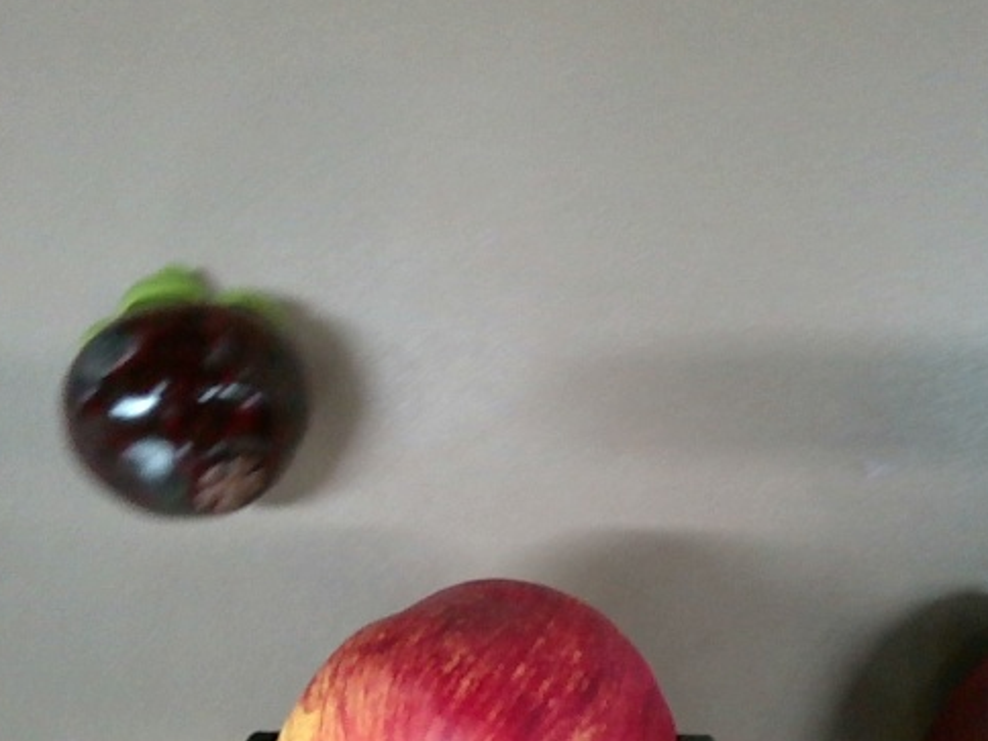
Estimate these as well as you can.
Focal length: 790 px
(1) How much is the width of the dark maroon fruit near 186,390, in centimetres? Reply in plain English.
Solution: Width-wise, the dark maroon fruit near 186,390 comes in at 5.9 centimetres.
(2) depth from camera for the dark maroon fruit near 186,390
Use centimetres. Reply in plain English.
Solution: Along the camera's viewing axis, the dark maroon fruit near 186,390 is 19.0 centimetres out.
